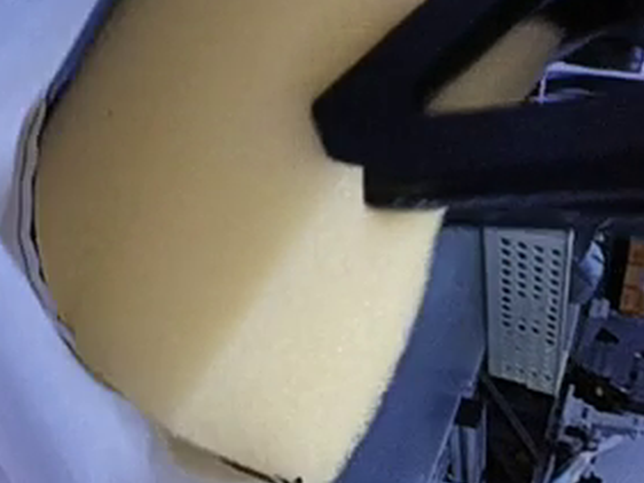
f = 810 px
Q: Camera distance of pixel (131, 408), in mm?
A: ~95 millimetres.
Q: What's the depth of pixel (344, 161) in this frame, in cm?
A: ~10.5 centimetres.
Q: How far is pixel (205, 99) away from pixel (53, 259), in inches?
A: ~1.1 inches.
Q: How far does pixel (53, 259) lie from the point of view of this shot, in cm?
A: ~9.9 centimetres.
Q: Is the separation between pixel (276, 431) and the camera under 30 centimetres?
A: Yep.
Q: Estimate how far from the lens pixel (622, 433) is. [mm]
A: ~3325 millimetres.
